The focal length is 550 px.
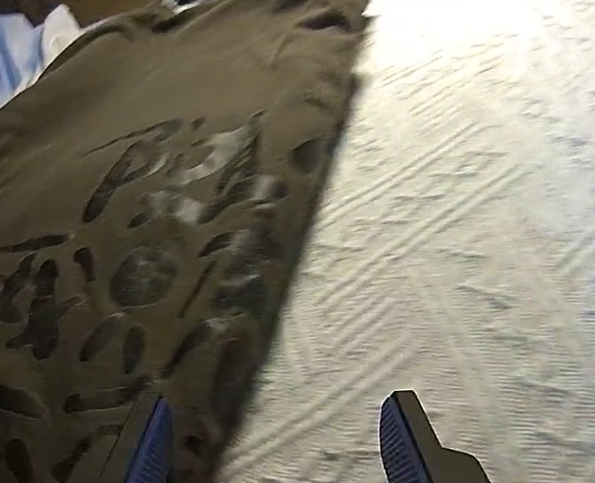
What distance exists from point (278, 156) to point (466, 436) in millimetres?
114

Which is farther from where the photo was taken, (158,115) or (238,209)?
(158,115)

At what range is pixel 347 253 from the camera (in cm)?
18.0

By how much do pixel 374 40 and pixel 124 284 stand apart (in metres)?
0.202

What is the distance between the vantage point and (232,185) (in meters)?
0.193

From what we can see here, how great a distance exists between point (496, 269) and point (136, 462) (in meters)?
0.117

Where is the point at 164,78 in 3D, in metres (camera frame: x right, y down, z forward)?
(-0.074, -0.092, 0.291)

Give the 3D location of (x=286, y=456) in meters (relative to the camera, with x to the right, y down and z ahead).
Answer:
(-0.002, 0.054, 0.132)

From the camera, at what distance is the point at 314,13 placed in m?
0.262

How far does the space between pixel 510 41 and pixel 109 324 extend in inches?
9.27

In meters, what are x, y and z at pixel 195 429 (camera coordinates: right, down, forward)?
(-0.025, 0.047, 0.131)

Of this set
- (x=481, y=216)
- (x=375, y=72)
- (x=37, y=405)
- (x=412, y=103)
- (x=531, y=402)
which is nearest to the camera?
(x=531, y=402)

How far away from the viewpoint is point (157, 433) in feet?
0.334

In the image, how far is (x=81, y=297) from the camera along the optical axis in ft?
0.572

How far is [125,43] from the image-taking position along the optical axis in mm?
327

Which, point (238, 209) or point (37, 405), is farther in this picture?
point (238, 209)

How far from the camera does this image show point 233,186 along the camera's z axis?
0.192 meters

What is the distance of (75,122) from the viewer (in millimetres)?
274

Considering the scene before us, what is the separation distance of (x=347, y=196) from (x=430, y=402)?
3.57 inches

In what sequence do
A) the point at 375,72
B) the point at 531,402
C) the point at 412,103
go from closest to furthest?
the point at 531,402 → the point at 412,103 → the point at 375,72

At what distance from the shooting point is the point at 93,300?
173mm

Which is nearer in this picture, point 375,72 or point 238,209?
point 238,209
